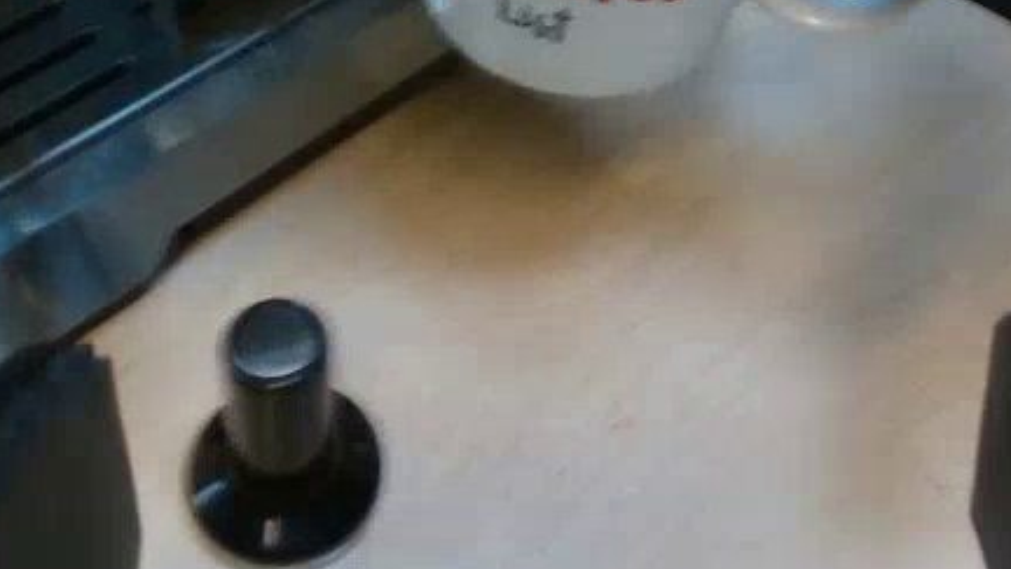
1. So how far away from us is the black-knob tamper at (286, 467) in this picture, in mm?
343 mm
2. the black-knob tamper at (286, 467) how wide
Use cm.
4.5 cm
